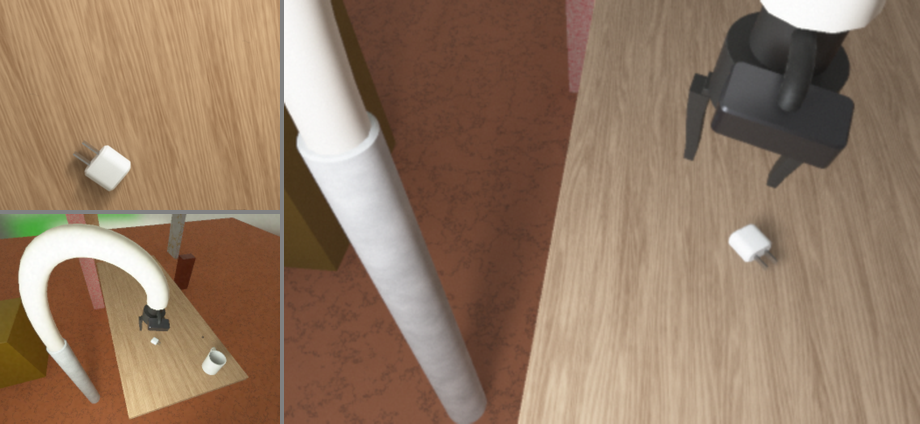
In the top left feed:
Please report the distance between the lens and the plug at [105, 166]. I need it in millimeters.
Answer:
237 mm
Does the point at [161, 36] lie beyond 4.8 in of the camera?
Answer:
Yes
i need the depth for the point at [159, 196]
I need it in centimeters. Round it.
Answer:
27 cm
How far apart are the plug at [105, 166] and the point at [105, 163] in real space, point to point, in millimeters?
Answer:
3 mm
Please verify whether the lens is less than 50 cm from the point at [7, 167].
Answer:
Yes
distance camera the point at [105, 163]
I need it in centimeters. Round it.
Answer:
24 cm
